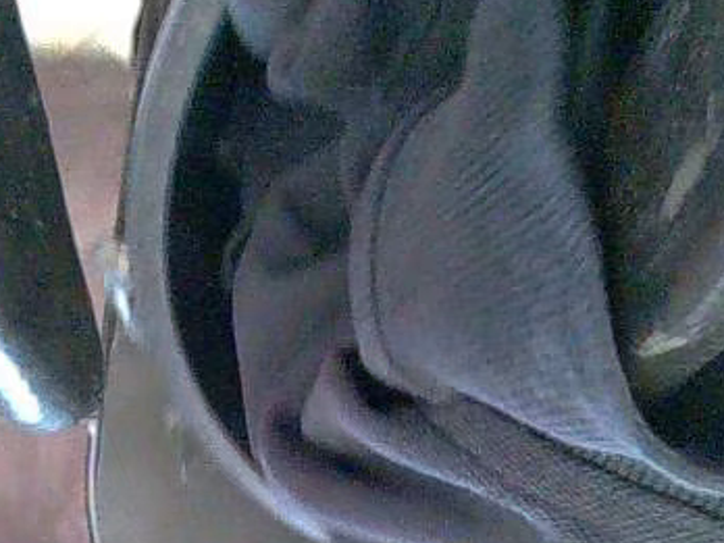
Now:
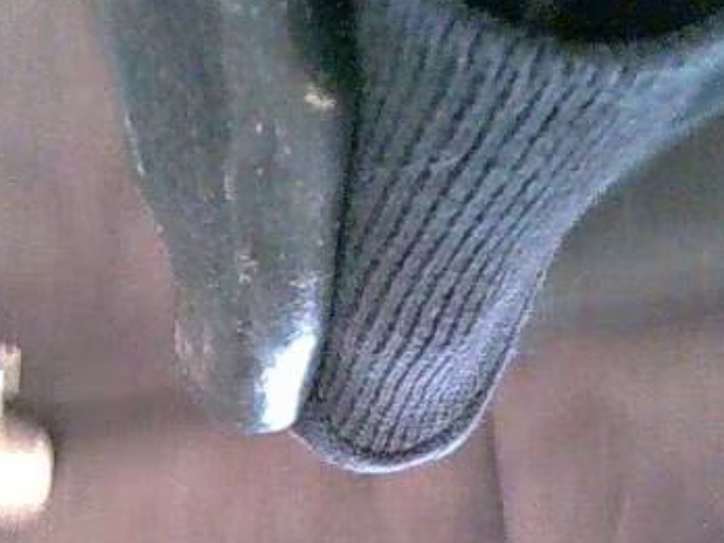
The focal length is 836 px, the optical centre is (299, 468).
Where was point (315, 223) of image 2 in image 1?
moved
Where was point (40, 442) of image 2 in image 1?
out of view
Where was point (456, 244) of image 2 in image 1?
moved
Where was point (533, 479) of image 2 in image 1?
out of view
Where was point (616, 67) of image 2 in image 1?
moved
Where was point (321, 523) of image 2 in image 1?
out of view
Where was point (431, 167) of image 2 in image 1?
moved
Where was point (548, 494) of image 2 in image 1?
out of view
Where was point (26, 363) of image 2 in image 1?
out of view
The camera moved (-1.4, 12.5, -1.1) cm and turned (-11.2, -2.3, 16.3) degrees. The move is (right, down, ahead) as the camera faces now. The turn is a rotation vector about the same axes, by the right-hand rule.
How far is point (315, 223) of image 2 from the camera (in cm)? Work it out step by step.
In image 1: it moved, so can't triangulate
Estimated depth ≈ 6.4 cm
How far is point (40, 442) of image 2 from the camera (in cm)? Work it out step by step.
In image 1: out of view, so can't triangulate
Estimated depth ≈ 89.4 cm
